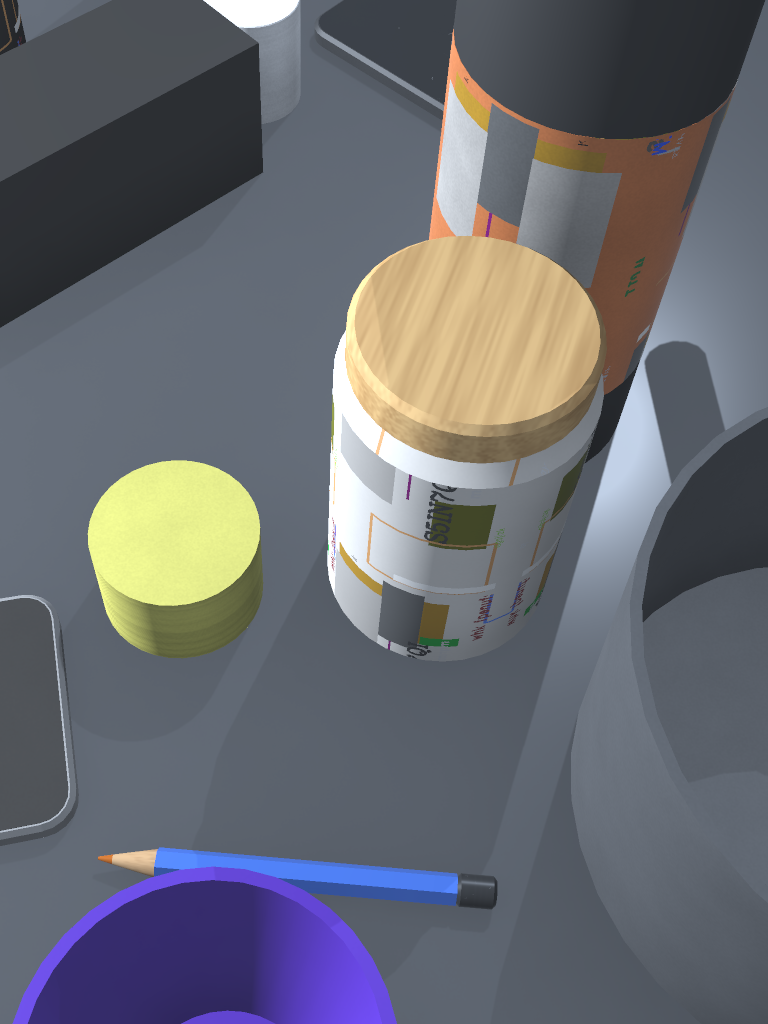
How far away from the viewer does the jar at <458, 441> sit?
approximately 12.0 inches
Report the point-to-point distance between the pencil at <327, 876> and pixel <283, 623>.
approximately 3.4 inches
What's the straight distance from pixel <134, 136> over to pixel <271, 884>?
approximately 11.0 inches
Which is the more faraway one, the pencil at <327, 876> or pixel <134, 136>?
pixel <134, 136>
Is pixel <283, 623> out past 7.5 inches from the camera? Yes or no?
yes
